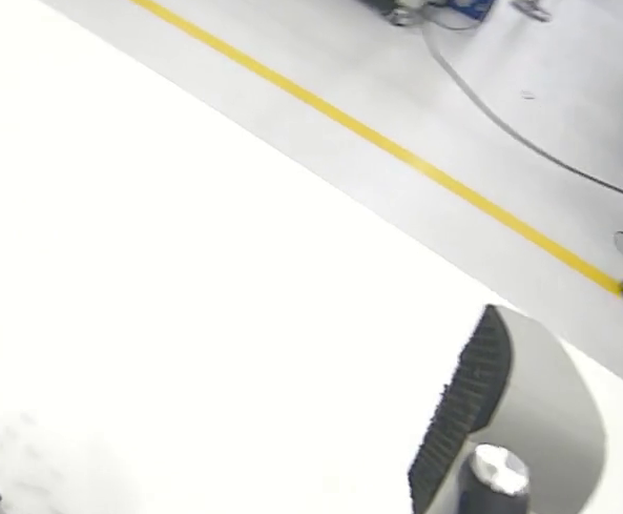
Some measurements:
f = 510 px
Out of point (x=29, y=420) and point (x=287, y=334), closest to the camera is point (x=29, y=420).
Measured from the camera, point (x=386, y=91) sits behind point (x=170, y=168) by 194 centimeters.
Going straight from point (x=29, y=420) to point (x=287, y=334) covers 16 centimeters.
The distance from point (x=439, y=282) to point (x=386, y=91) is 205 centimeters.
